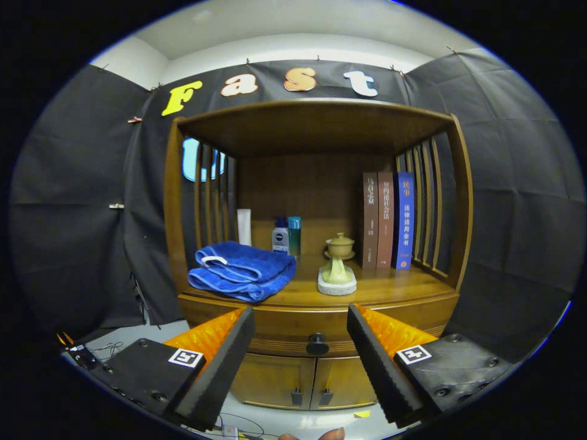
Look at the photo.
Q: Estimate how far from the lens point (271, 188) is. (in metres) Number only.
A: 0.637
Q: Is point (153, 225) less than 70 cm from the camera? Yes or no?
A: no
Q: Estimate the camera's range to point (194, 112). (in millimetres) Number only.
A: 959
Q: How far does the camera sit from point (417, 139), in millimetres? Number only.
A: 387
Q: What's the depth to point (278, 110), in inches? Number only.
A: 11.9
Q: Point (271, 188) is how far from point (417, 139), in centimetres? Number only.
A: 46.3
